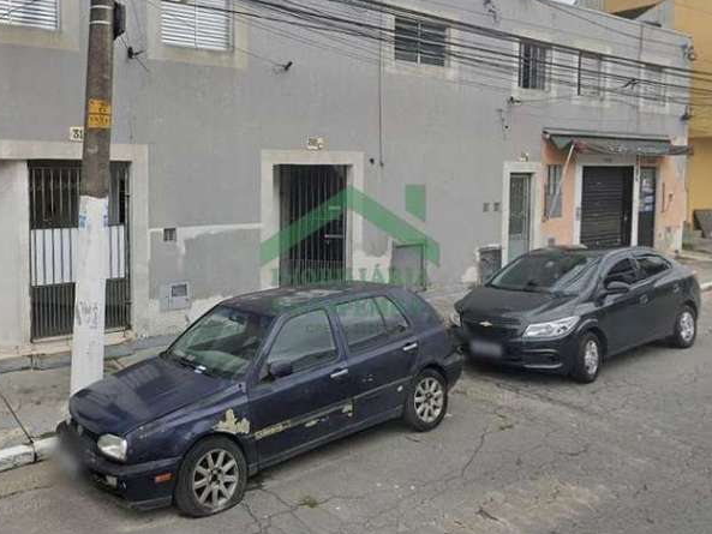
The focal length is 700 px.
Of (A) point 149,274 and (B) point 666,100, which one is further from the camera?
(B) point 666,100

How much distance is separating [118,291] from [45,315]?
95 centimetres

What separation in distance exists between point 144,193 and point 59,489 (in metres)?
4.56

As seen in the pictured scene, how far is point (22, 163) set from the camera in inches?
318

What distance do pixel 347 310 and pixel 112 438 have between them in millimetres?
2196

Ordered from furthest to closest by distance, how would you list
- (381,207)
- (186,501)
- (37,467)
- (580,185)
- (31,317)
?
(580,185) > (381,207) > (31,317) > (37,467) > (186,501)

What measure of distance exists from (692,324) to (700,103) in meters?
13.1

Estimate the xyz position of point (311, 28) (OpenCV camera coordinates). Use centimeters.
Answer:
(-67, -362, 1051)

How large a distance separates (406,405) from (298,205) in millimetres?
6179

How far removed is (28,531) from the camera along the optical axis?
466 cm

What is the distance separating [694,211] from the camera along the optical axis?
23580 mm

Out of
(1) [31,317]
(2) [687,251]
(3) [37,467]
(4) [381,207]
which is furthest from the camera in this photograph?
(2) [687,251]

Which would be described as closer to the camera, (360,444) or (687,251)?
(360,444)

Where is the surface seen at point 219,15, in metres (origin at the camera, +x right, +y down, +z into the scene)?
(-1.91, -3.52, 9.67)

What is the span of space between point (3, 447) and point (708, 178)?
2390cm

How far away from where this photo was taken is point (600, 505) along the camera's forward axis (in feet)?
16.2

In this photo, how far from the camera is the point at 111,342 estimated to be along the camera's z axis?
29.1ft

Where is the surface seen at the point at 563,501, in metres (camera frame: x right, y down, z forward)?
(1.49, 1.68, 5.02)

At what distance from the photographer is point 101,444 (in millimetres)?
4694

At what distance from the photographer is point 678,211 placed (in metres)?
19.5

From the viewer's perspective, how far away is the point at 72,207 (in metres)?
8.79

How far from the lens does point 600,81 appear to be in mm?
16252

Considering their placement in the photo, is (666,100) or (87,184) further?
(666,100)
